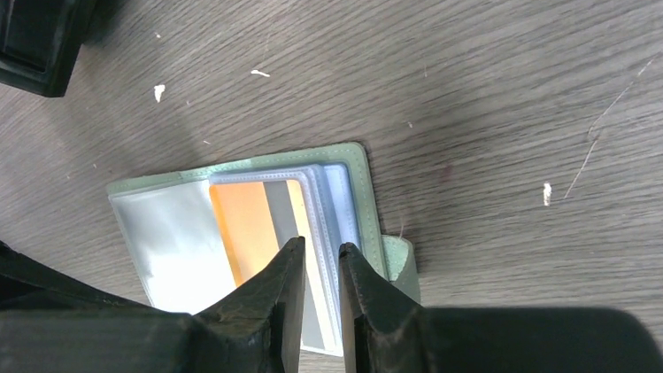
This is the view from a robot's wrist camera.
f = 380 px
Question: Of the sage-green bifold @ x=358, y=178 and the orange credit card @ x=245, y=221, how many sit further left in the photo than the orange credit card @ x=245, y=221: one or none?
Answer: None.

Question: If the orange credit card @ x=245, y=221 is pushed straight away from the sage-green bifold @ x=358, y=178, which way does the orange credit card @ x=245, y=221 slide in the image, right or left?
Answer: Left.

